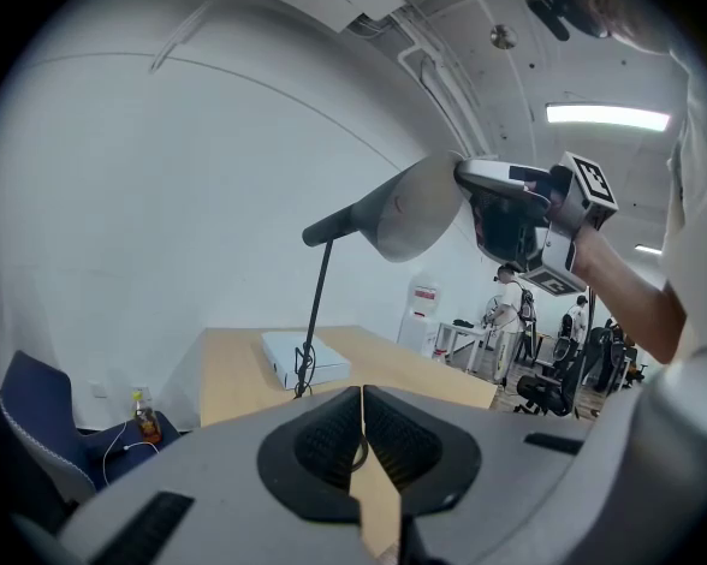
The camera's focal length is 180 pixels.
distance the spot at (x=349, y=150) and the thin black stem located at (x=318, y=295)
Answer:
About 121 cm.
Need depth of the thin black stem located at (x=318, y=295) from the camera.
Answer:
About 35 cm.
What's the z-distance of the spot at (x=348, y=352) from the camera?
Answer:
About 82 cm.
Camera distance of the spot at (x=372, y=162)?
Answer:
About 124 cm.
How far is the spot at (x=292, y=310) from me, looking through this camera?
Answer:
About 102 cm.
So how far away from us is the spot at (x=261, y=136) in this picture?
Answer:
About 77 cm.
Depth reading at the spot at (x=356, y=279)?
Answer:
About 130 cm.
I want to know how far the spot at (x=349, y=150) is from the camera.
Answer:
About 111 cm.
